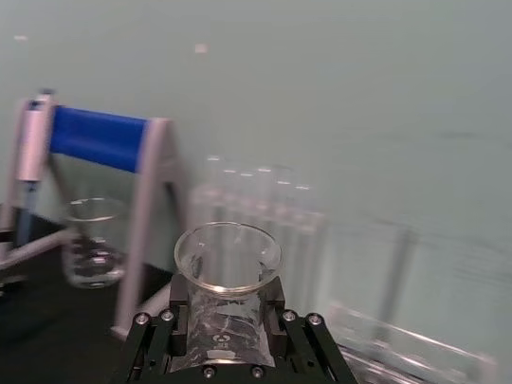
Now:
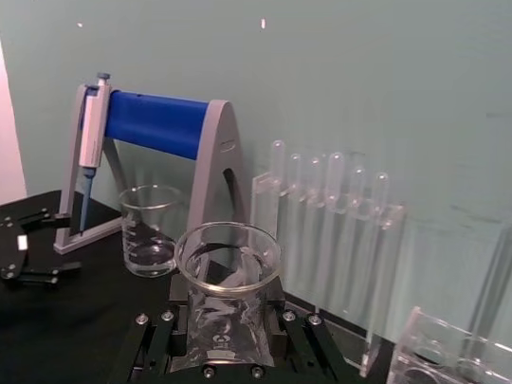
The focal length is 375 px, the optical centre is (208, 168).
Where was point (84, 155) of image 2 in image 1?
[27, 169]
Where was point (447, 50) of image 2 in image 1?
[352, 81]
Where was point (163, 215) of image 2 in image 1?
[106, 227]
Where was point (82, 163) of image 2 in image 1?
[23, 177]
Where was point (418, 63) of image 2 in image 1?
[331, 90]
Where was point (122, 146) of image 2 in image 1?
[65, 161]
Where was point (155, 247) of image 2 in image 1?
[98, 259]
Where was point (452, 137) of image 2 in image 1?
[359, 153]
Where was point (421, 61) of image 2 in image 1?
[333, 88]
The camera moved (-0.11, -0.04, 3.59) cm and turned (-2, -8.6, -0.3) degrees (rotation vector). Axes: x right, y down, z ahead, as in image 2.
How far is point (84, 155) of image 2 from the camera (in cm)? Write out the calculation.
In image 1: (27, 169)
Lens distortion: small
With the camera's turn undone = (27, 169) rotated by (2, 8.6, 0.3) degrees = (92, 155)
Parallax in x = 92 - 84 = 8 px, too small to triangulate
Depth ≈ 53.7 cm
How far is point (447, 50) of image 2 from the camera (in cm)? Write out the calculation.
In image 1: (352, 81)
Lens distortion: small
With the camera's turn undone = (352, 81) rotated by (2, 8.6, 0.3) degrees = (423, 61)
Parallax in x = 423 - 447 = -24 px
Pixels from centre = 423 - 208 = 215 px
Depth = (focal length · move right - pixels from centre · move ahead) / parallax = (375 · (-0.11) - 215 · 3.59) / (-24) = (-41.25 - 771.85) / (-24) = -813.1 / (-24) = 33.9 cm
